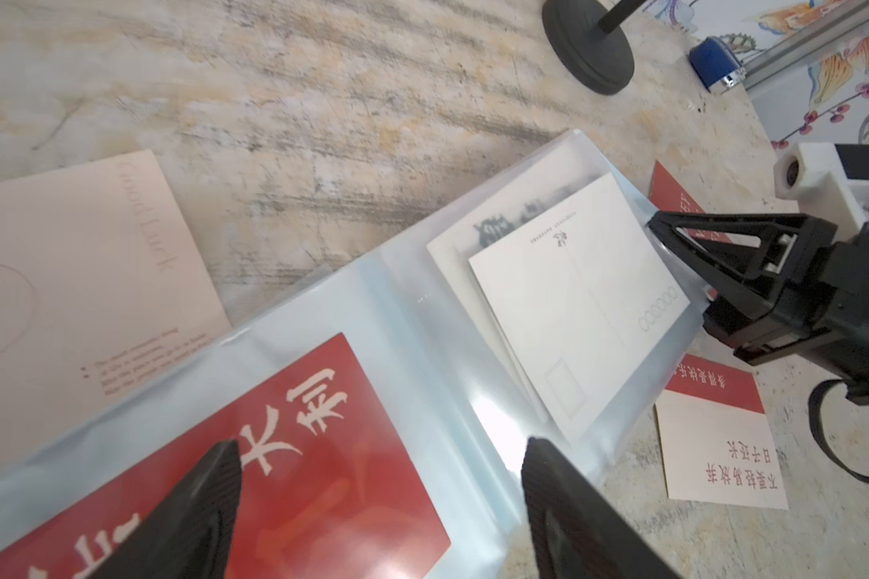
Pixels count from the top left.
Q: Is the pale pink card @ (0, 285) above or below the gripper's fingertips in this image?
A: In the image, the pale pink card @ (0, 285) is above the gripper's fingertips.
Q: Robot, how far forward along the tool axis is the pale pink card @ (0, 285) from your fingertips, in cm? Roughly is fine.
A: The fingertips would draw even with the pale pink card @ (0, 285) after a forward move of 6 centimeters.
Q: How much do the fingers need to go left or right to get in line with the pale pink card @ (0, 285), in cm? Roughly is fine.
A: Relative to the jaws, the side-to-side position of the pale pink card @ (0, 285) is 13 centimeters to the left.
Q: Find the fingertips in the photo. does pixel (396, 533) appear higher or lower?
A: In the photo, pixel (396, 533) appears lower than the fingertips.
